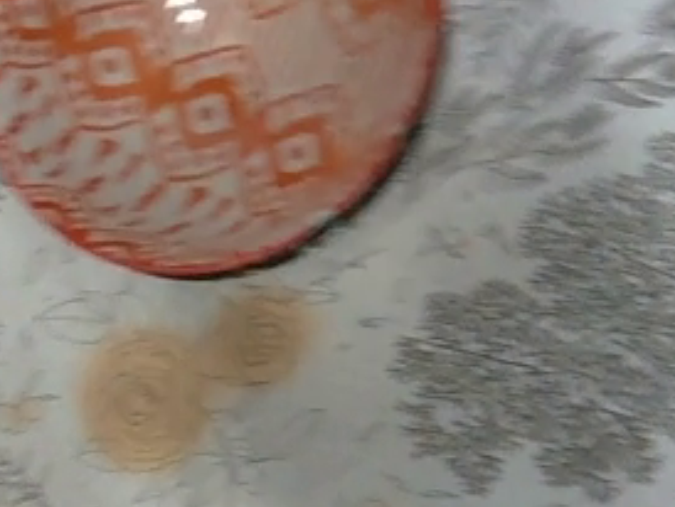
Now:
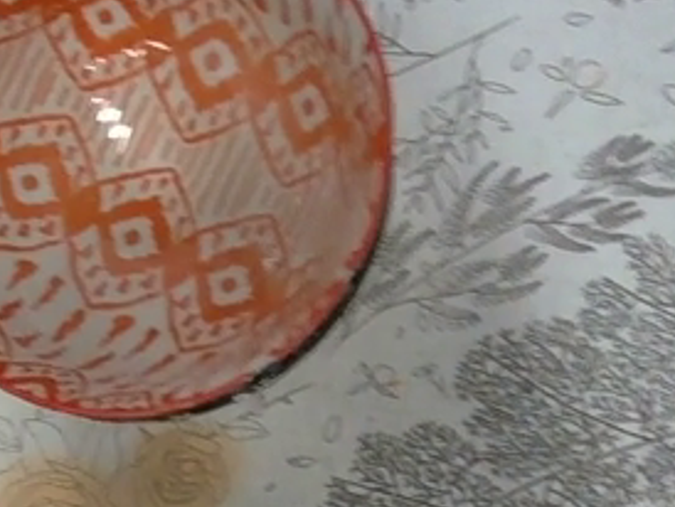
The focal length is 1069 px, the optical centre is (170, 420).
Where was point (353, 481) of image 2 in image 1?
[422, 339]
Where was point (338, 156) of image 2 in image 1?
[396, 20]
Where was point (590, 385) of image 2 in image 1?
[653, 238]
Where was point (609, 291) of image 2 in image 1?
[673, 145]
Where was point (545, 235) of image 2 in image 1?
[610, 92]
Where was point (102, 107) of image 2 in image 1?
out of view
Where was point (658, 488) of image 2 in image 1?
out of view
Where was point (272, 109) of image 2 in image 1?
out of view
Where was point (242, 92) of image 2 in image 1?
out of view
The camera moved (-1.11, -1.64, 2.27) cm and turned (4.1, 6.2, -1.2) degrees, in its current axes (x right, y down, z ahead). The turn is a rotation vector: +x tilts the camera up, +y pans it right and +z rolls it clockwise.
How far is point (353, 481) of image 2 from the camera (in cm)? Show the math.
Same point in image 1: (422, 339)
Lens distortion: small
With the camera's turn undone = (422, 339) rotated by (-4.1, -6.2, 1.2) degrees = (303, 421)
Parallax in y = 421 − 481 = -60 px
Pixels from centre = 421 − 420 = 1 px
Depth = (focal length × move down − pixels from centre × move ahead) / parallax = (1069 × (-1.64) − 1 × 2.27) / (-60) = (-1753.16 − 2.27) / (-60) = -1755.43 / (-60) = 29.3 cm
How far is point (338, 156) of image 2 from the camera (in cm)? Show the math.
Same point in image 1: (396, 20)
Lens distortion: small
With the camera's turn undone = (396, 20) rotated by (-4.1, -6.2, 1.2) degrees = (281, 114)
Parallax in x = 281 − 338 = -57 px
Pixels from centre = 281 − 170 = 111 px
Depth = (focal length × move right − pixels from centre × move ahead) / parallax = (1069 × (-1.11) − 111 × 2.27) / (-57) = (-1186.59 − 251.97) / (-57) = -1438.56 / (-57) = 25.2 cm
